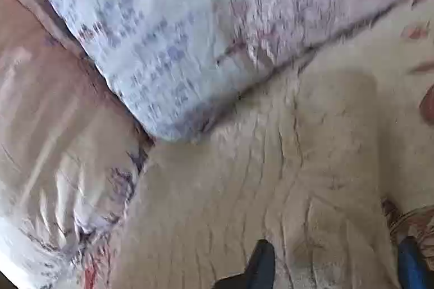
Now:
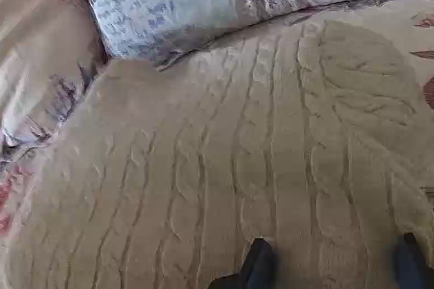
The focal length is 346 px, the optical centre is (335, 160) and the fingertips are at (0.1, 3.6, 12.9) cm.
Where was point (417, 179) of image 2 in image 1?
[421, 201]
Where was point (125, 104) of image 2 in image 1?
[167, 185]
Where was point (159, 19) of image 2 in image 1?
[183, 99]
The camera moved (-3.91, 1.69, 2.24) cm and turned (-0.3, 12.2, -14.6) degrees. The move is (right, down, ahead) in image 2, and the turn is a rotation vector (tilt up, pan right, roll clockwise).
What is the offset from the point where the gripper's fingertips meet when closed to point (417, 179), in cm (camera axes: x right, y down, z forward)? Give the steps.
In image 1: (421, 201)
Lens distortion: small
With the camera's turn undone = (421, 201) rotated by (0.3, -12.2, 14.6) degrees = (334, 209)
Shift in x = 334 - 417 = -83 px
Pixels from centre = 334 - 335 = -1 px
Depth = (focal length × move right - pixels from centre × move ahead) / shift = (346 × (-3.91) - (-1) × 2.24) / (-83) = (-1352.86 - (-2.24)) / (-83) = -1350.62 / (-83) = 16.3 cm
Right of the camera = (x - centre x) × depth / focal length = (417 - 335) × 16.3 / 346 = 3.9 cm
Down from the camera = (y - centre y) × depth / focal length = (179 - 160) × 16.3 / 346 = 0.9 cm
Offset = (right, down, depth) - fingertips = (3.9, 0.9, 16.3) - (0.1, 3.6, 12.9) = (3.8, -2.7, 3.4) cm
Between the fingers? no
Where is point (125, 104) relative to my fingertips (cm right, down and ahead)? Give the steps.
In image 1: (167, 185)
Lens distortion: too large to triangulate
Depth by eye ≈ 21.1 cm
Right of the camera ≈ -14.9 cm
Down from the camera ≈ -4.0 cm
Offset = (right, down, depth) - fingertips = (-14.9, -4.0, 21.1) - (0.1, 3.6, 12.9) = (-15.0, -7.6, 8.2) cm
Between the fingers? no
